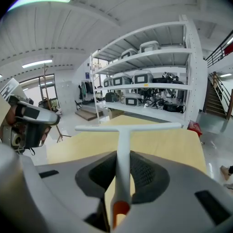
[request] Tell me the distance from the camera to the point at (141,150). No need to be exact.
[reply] 23 cm.
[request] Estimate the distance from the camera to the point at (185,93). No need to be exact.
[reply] 83 cm.
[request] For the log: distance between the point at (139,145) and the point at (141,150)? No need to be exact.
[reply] 3 cm.
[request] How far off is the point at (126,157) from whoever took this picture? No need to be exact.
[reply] 10 cm.
